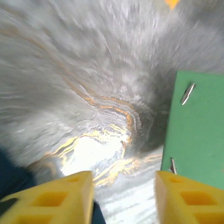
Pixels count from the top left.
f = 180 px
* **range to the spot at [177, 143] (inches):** 5
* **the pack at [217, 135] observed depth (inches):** 5
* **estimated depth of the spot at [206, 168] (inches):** 5
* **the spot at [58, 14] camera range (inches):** 5
